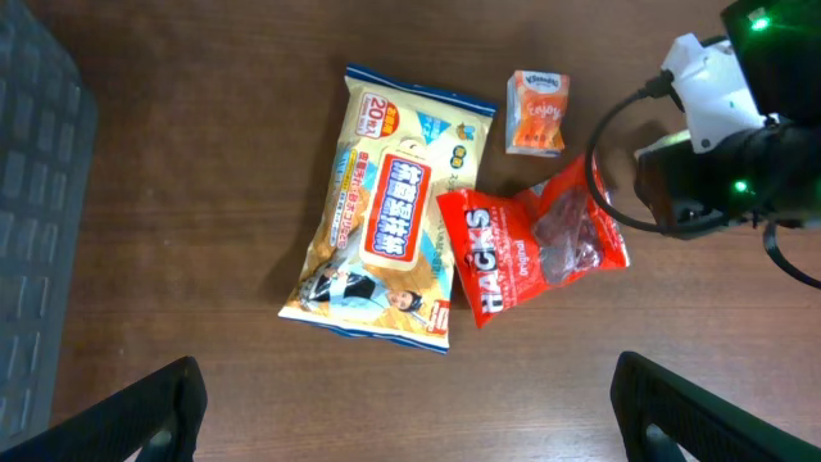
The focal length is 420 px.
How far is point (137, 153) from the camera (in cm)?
35.1
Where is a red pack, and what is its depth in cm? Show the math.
Position in the image: (531, 239)
Edges: (456, 262), (600, 209)
Apparent span = √((600 - 456)² + (262 - 209)²) = 153 px
Real span ≈ 13.3 cm
Depth = focal length · real span / apparent span = 420 · 13.3 / 153 = 36.5 cm
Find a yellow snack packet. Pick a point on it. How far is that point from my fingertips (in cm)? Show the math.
Where the fingertips would meet: pixel (407, 379), depth ≈ 9.5 cm
Yellow snack packet: pixel (372, 293), depth ≈ 32.2 cm
Ahead = object depth - fingertip depth = 32.2 - 9.5 = 22.7 cm
Right of the fingertips ≈ -2.9 cm
Down from the fingertips ≈ 1.3 cm
Distance = √(ahead² + right² + down²) = √(22.7² + (-2.9)² + 1.3²) = 22.9 cm
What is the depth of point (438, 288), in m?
0.331
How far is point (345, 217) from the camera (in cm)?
32.9
